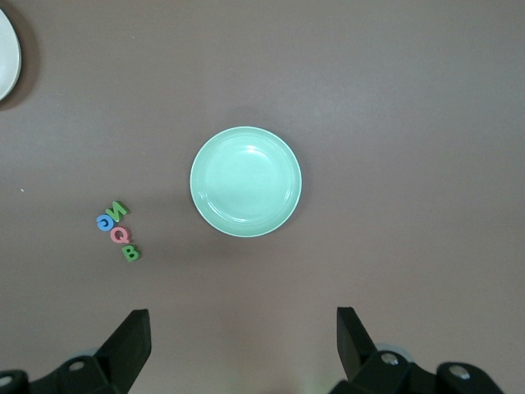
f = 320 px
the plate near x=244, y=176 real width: 19.8 cm
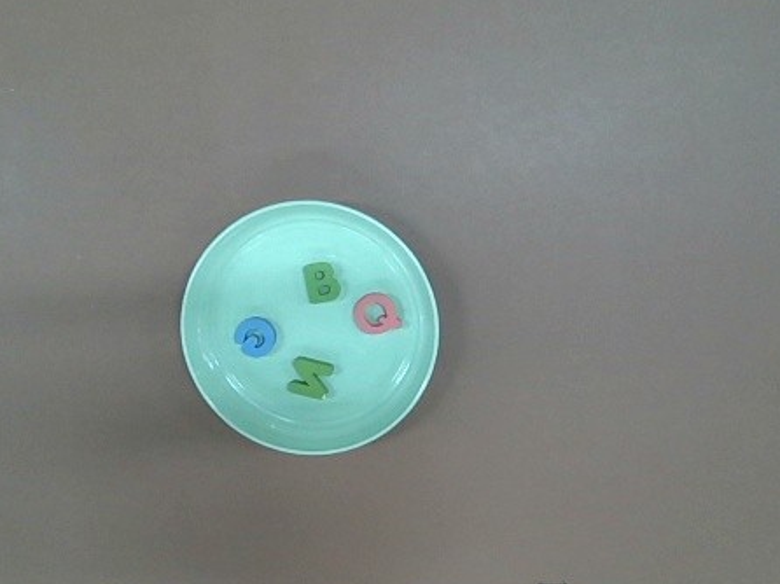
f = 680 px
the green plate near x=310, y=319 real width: 19.7 cm
